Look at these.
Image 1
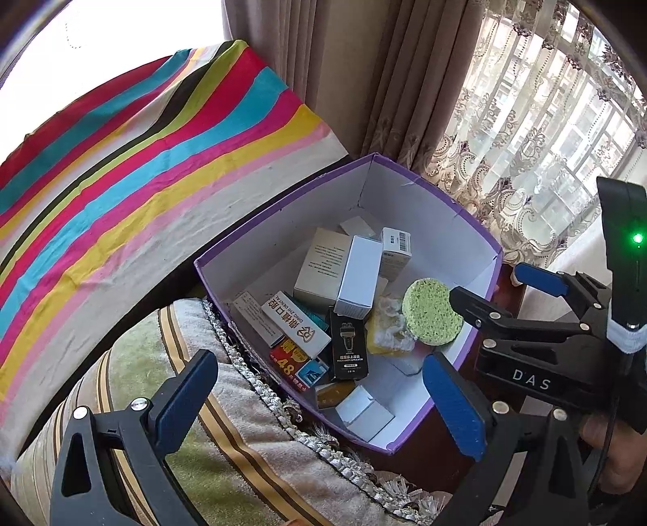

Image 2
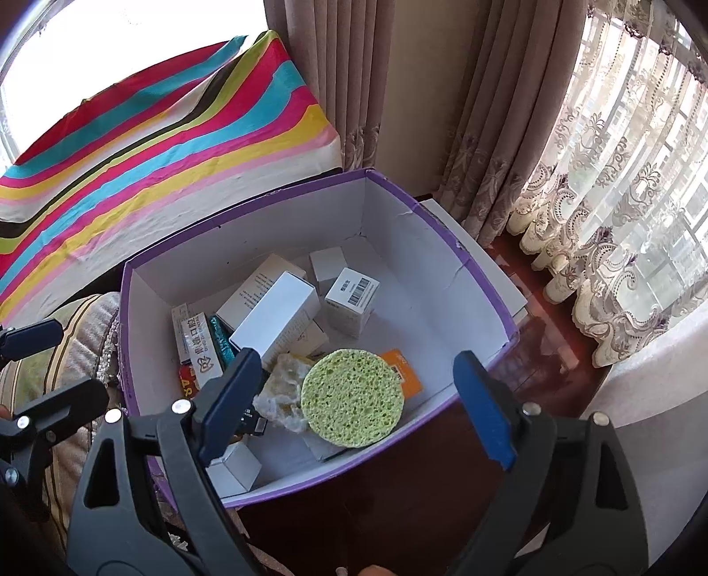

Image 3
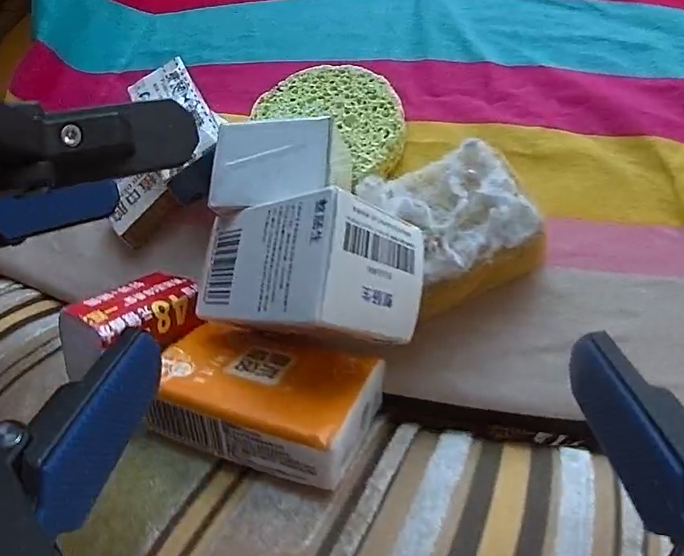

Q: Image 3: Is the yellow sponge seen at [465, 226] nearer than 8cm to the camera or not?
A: nope
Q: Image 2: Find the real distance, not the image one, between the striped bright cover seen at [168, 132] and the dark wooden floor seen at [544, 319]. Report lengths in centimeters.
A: It's about 130.7cm.
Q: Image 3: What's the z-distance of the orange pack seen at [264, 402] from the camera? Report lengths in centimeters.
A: 14.7cm or so.
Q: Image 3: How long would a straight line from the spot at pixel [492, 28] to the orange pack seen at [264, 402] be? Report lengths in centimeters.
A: Somewhere around 22.3cm.
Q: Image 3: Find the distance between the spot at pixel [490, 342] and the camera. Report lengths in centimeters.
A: Roughly 17.9cm from the viewpoint.
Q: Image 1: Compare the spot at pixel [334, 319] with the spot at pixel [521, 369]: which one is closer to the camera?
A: The spot at pixel [521, 369], by the look of it.
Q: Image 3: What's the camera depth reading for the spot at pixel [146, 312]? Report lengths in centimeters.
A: I'd estimate 16.7cm.
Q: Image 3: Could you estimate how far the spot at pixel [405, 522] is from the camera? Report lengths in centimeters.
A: Around 13.6cm.
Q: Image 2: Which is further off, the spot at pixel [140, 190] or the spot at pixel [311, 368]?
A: Probably the spot at pixel [140, 190].
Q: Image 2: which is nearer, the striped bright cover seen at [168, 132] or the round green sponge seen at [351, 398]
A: The round green sponge, it seems.
